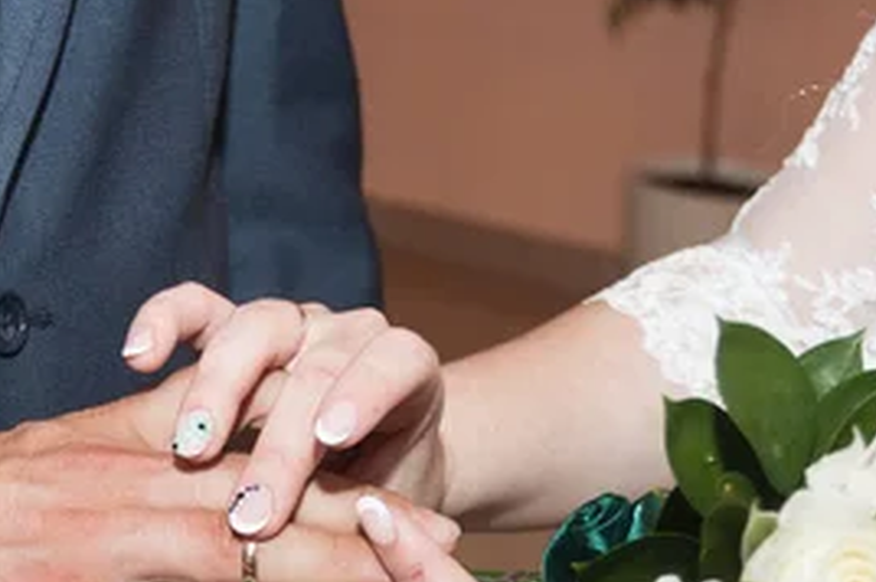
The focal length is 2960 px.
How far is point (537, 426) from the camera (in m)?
1.282
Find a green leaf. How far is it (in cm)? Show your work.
Pixel: (769, 400)
Edges: (737, 325), (799, 485)
Apparent size = sqrt((799 - 737)^2 + (485 - 325)^2) = 172 px
True size: about 5.2 cm
Distance = focal length * true size / apparent size = 2960 * 5.2 / 172 = 89.5 cm
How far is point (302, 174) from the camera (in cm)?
129.8
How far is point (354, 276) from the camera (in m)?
1.330
